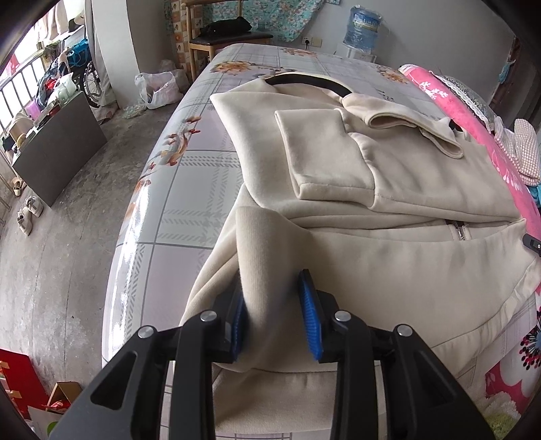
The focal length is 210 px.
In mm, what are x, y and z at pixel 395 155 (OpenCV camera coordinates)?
(126, -74, 174)

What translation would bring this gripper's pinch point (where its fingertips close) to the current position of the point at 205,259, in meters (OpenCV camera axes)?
(-0.042, -0.015, -0.002)

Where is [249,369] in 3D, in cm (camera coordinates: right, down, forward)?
(-1.1, 7.6, 9.3)

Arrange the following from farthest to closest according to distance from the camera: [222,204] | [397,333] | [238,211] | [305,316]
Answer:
[222,204]
[238,211]
[305,316]
[397,333]

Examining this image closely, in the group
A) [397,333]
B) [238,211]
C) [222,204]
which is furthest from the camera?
[222,204]

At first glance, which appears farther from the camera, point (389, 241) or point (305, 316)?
point (389, 241)

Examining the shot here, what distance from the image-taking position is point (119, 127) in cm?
92.6

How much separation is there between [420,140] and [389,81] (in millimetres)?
328

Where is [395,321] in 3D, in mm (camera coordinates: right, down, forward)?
(81, 60, 107)

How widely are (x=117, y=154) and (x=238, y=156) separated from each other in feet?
3.451

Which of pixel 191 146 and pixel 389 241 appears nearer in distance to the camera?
pixel 389 241

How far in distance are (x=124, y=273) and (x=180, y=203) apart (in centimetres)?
6.9

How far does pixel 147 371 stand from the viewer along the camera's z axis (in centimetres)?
4.8

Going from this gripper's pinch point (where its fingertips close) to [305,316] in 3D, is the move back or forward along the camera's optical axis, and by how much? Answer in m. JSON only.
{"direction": "back", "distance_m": 0.038}

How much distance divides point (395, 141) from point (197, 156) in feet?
0.692

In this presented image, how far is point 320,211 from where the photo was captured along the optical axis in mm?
139

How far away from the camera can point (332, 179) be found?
0.144 m

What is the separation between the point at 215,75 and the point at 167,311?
0.346 metres

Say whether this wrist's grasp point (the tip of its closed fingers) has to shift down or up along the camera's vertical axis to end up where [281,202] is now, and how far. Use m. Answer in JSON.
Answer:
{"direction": "up", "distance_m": 0.052}

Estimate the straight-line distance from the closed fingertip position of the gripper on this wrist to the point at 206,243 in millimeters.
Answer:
49

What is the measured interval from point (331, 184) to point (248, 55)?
0.424m

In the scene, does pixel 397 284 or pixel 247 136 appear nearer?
pixel 397 284

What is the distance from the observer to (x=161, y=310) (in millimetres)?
110

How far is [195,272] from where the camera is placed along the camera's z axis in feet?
0.406

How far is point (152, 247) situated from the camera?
12.9 centimetres

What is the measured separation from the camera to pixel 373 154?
0.158 m

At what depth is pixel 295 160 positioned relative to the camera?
6.14 inches
